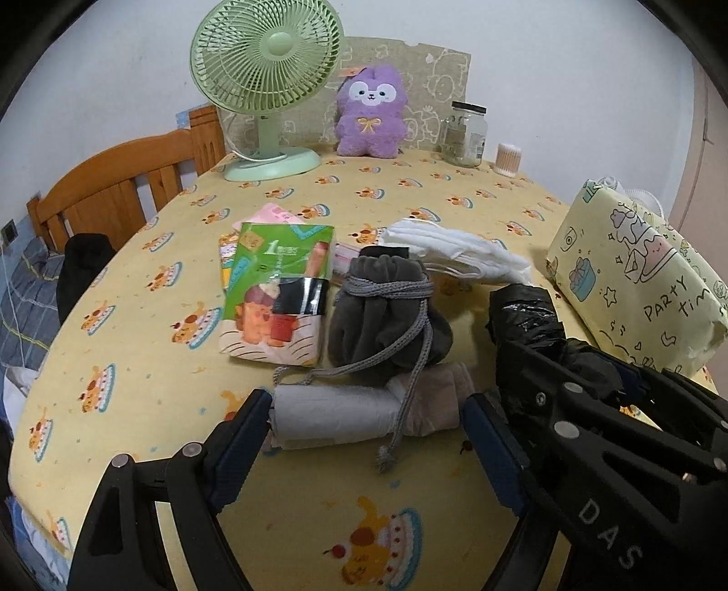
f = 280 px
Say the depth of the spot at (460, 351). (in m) 0.155 m.
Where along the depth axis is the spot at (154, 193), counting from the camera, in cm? 52.5 cm.
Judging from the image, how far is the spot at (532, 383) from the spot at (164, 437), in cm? 16.7 cm.
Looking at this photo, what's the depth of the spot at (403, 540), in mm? 84 mm.
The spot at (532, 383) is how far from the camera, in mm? 90 mm.
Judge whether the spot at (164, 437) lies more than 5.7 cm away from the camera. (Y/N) Y.
